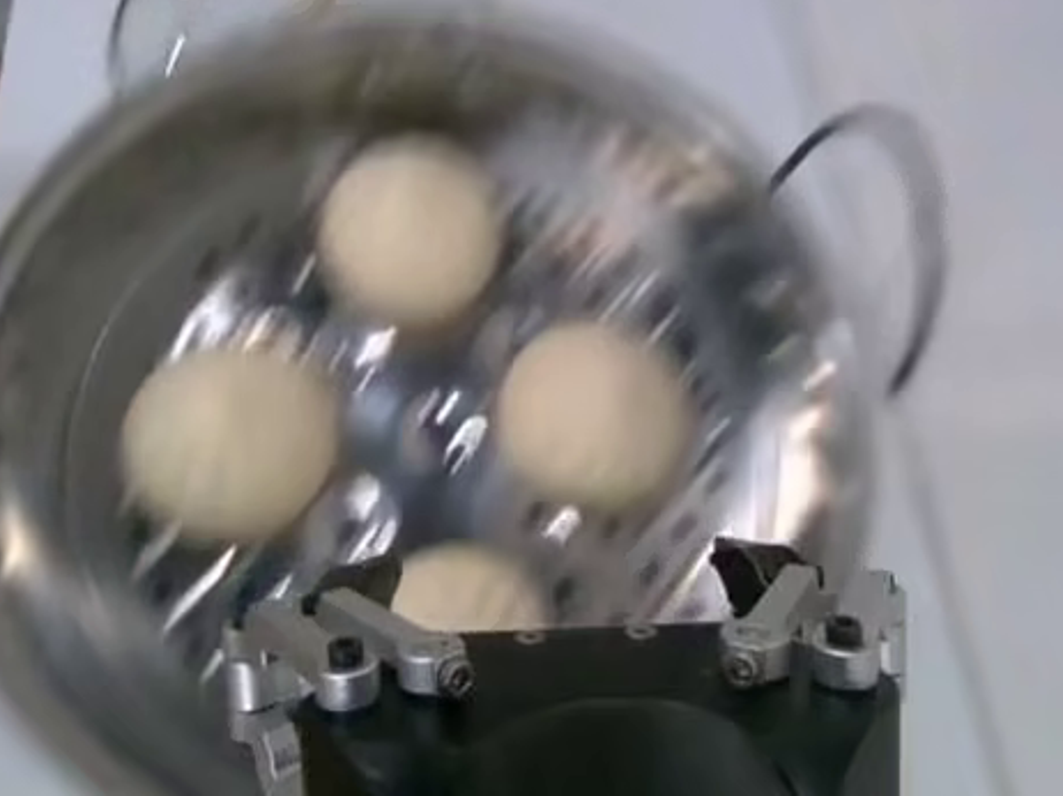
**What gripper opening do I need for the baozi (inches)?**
It's about 3.0 inches across.

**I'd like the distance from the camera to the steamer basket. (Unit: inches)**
Somewhere near 10.5 inches.

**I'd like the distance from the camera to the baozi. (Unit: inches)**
That's 11.7 inches.

